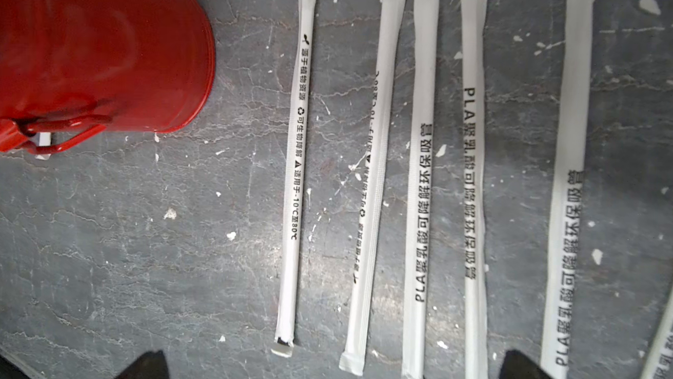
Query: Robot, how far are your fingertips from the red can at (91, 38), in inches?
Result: The gap is 6.2 inches.
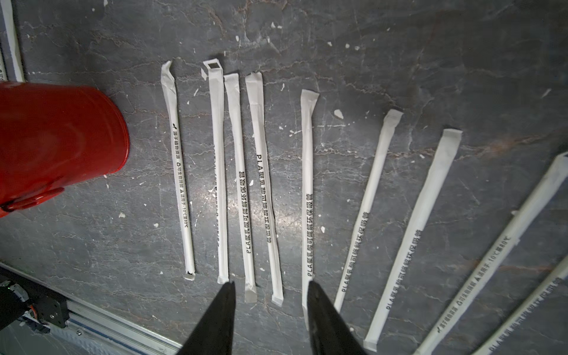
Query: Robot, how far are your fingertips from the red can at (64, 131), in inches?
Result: The gap is 8.3 inches.
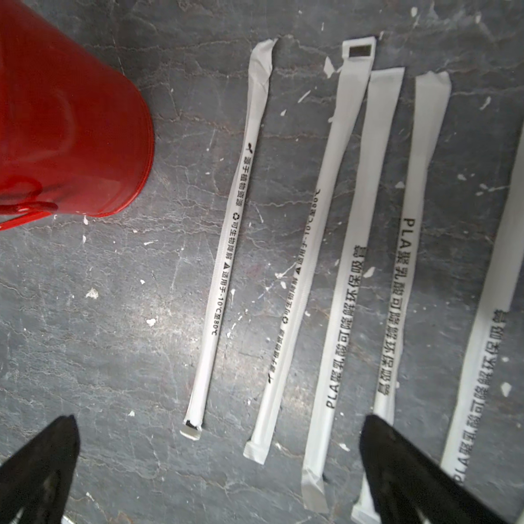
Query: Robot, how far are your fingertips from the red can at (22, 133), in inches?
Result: The gap is 4.9 inches.
